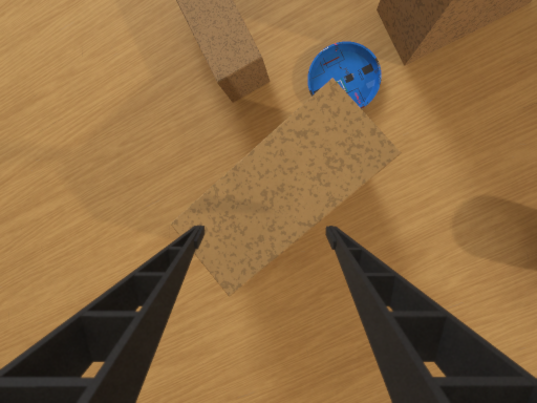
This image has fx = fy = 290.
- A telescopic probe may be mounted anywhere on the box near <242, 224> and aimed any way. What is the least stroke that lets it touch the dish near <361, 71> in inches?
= 0.3
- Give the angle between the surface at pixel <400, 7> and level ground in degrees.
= 90
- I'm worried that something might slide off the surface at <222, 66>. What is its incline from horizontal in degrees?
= 0
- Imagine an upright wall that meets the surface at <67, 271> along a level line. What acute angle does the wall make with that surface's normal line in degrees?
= 0
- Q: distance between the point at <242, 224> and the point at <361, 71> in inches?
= 7.9
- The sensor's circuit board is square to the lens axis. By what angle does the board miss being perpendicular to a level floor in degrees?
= 82
